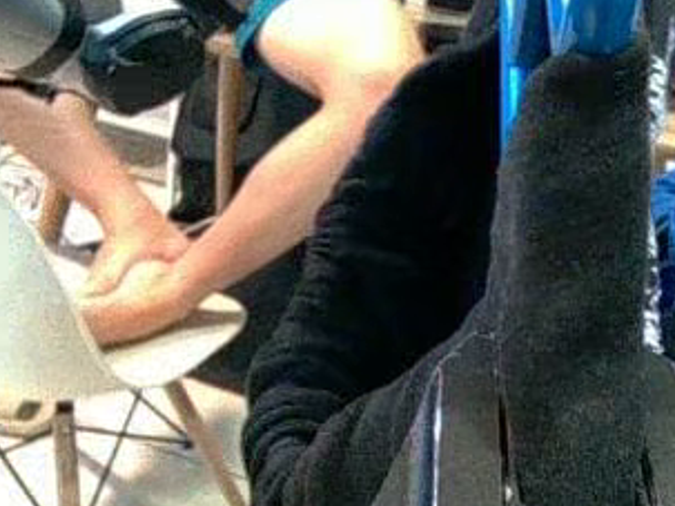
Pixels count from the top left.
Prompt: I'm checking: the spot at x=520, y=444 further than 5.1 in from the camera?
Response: nope

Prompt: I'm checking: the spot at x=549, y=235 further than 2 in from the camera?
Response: yep

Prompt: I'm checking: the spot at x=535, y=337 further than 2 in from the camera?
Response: yep

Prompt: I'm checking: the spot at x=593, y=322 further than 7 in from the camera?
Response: nope

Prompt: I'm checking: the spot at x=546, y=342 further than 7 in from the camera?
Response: nope

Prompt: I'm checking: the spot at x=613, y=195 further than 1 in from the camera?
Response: yep

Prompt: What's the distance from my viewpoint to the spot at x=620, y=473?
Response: 2.9 in

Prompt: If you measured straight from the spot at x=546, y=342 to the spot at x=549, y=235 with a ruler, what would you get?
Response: 0.4 in

